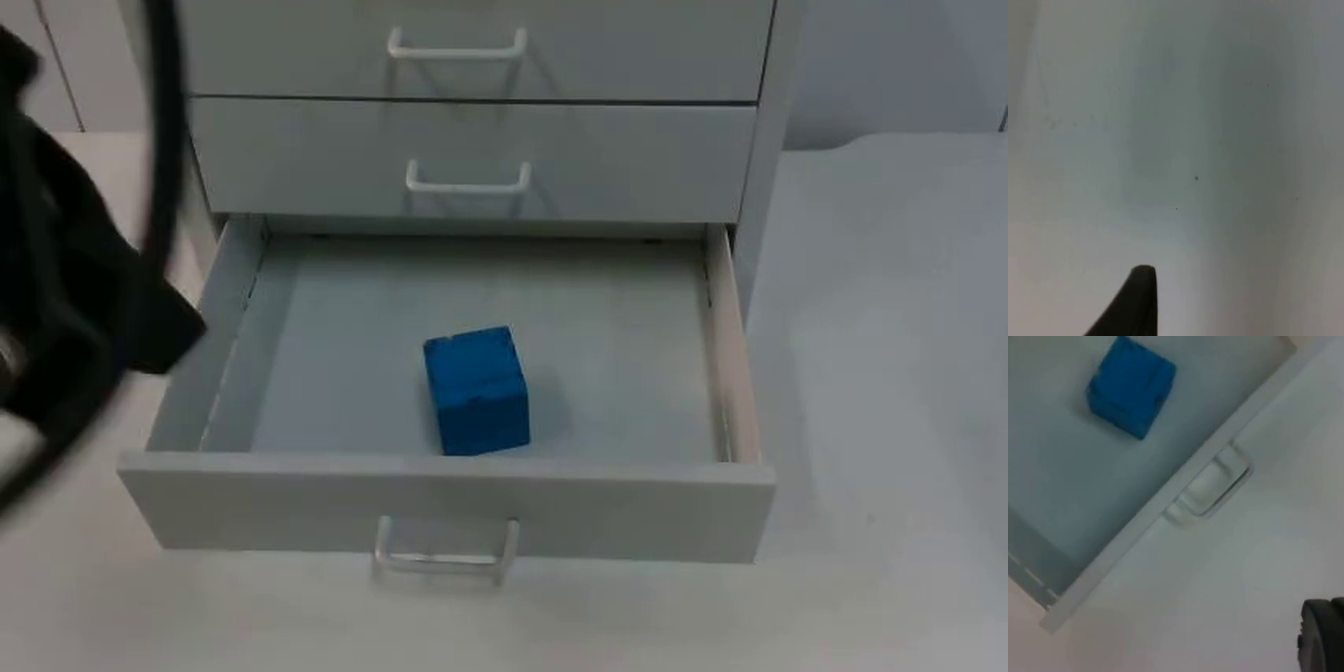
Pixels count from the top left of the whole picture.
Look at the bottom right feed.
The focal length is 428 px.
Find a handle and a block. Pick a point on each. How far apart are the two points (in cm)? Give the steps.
Handle: at (1211, 486), depth ≈ 35.9 cm
Block: at (1131, 385), depth ≈ 32.3 cm
Offset across the image ≈ 9.8 cm
Depth offset = 35.9 - 32.3 = 3.6 cm
Total distance = √(offset across the image² + depth offset²) = √(9.8² + 3.6²) = 10.4 cm
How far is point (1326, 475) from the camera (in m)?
0.361
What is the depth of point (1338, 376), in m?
0.378
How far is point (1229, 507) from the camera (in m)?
0.356
